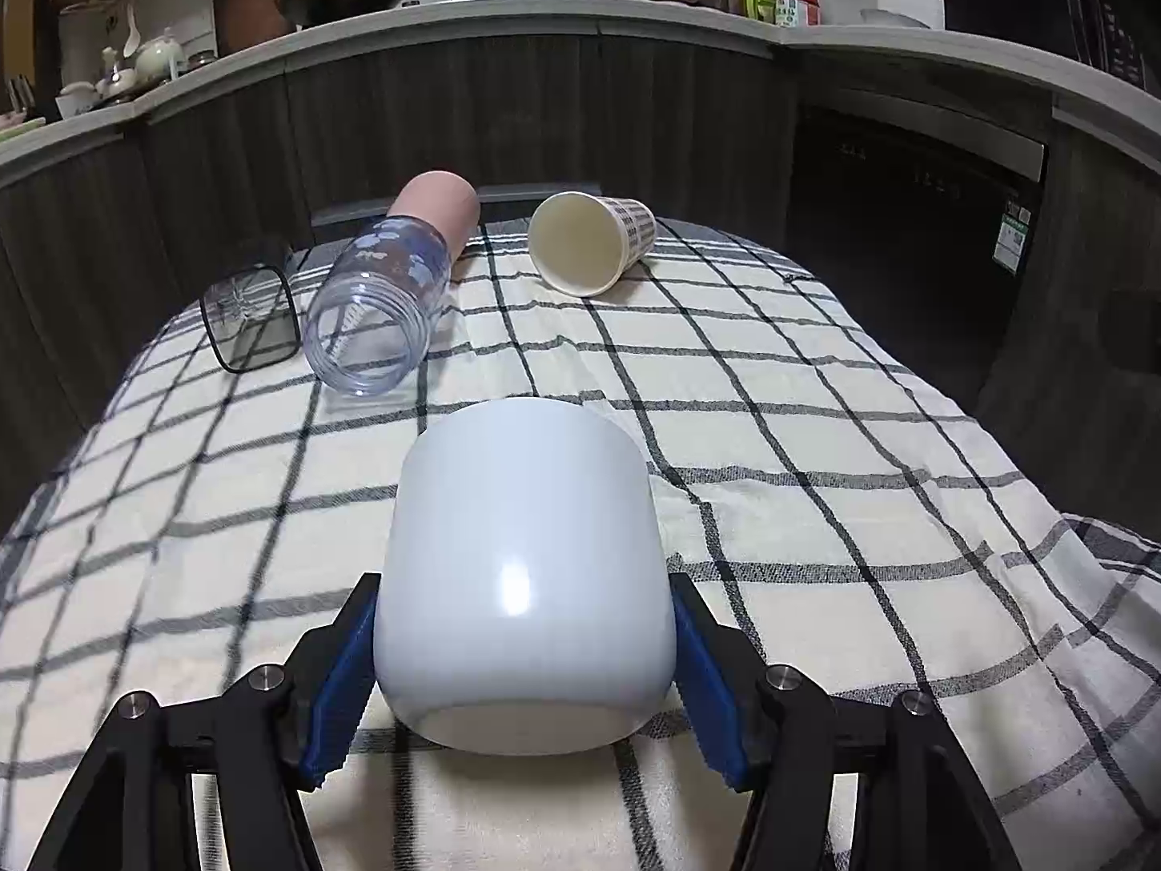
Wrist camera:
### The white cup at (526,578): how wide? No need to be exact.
About 0.06 m

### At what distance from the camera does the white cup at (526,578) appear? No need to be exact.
About 0.08 m

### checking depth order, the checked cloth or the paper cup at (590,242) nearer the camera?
The checked cloth

